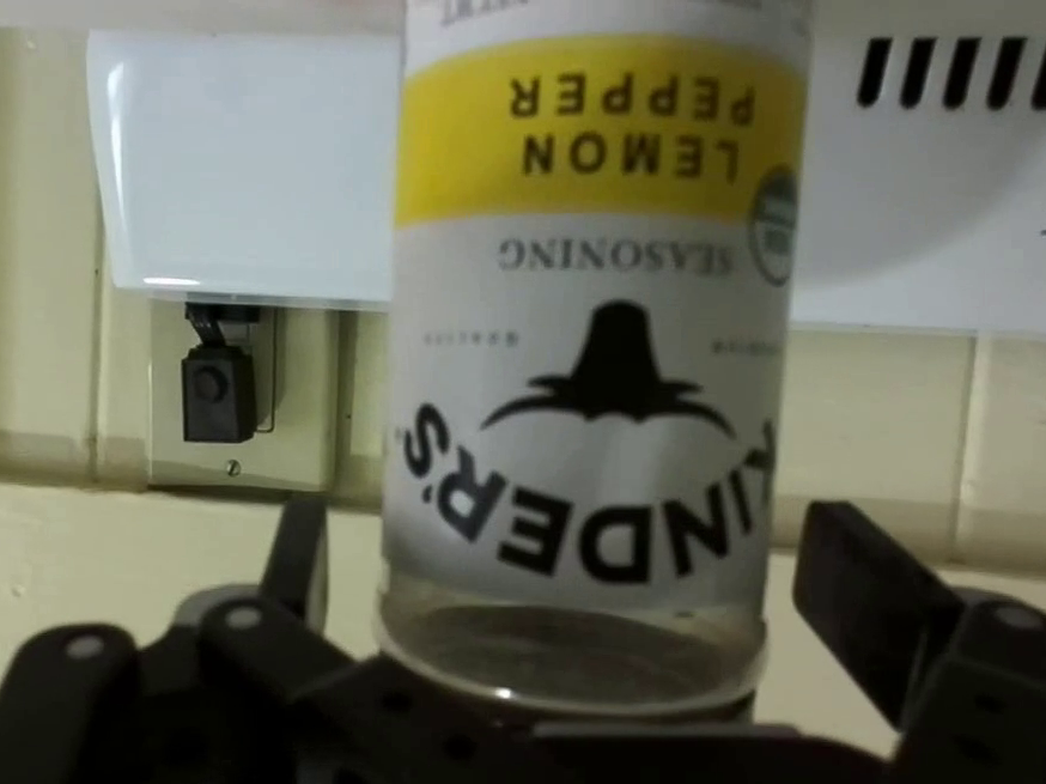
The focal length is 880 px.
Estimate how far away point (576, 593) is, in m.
0.124
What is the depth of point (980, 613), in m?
0.117
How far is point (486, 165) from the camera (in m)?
0.127
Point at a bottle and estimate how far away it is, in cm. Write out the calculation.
Position in the image: (594, 395)
Endpoints: (390, 345), (782, 364)
Size in the image = √((782 − 390)² + (364 − 345)²) = 392 px
True size ≈ 5.9 cm
Depth = focal length × true size / size in the image = 880 × 5.9 / 392 = 13.2 cm
